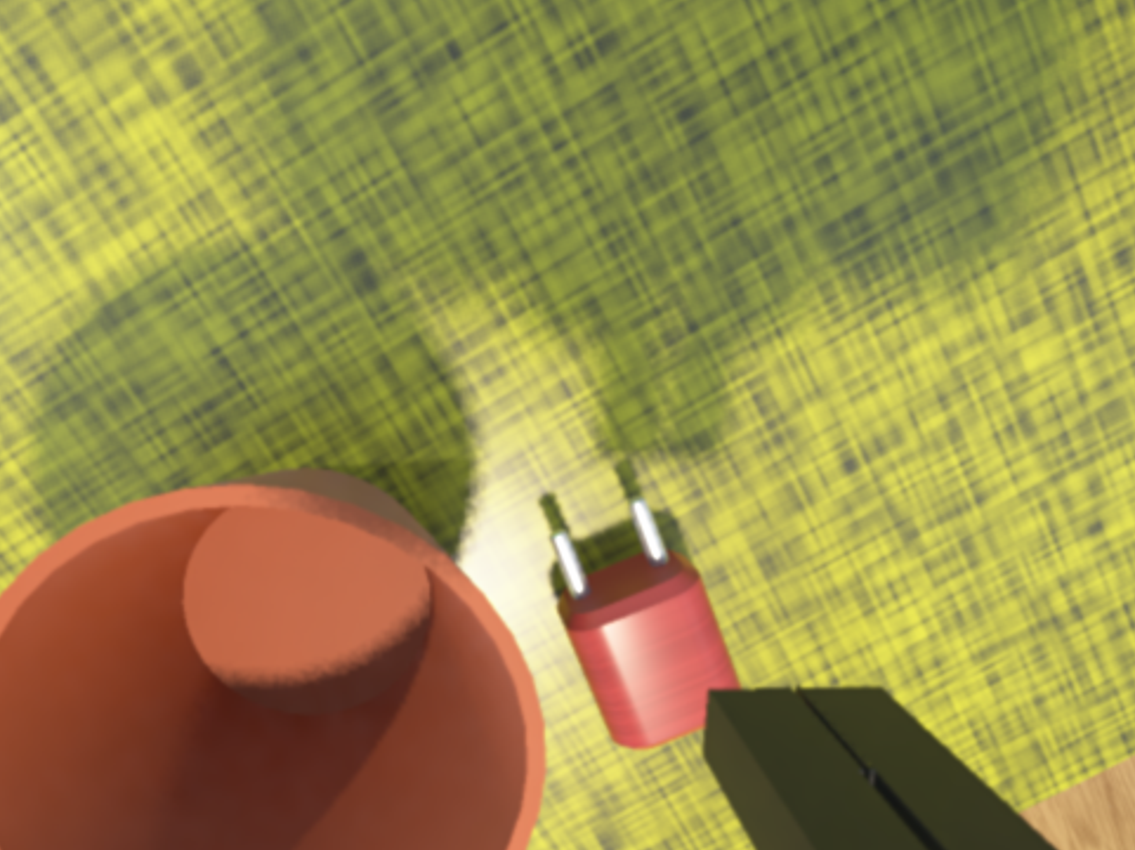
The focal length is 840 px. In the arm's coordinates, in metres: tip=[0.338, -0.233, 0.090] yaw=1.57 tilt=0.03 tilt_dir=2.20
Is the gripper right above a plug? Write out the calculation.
Plug: at (645, 638)
Spot straight below the gripper: (686, 601)
Gap right in the picture ≈ -0.008 m
Gap up in the picture ≈ -0.008 m
Picture right, in the arm's axes = (cos(yaw), sin(yaw)) = (cos(1.57), sin(1.57)) = (0.001, 1.000)
Picture up, in the arm's axes = (-sin(yaw), cos(yaw)) = (-1.000, 0.001)
Move = gap right · picture right + gap up · picture up = -0.008 · (0.001, 1.000) + (-0.008) · (-1.000, 0.001) = (0.008, -0.008) m
New position = tip + move = (0.338, -0.233) + (0.008, -0.008) = (0.346, -0.241) m
Length of the move = √(0.008² + (-0.008)²) = 0.011 m
Lined up (within 0.02 m)? 0.011 < 0.02, so yes
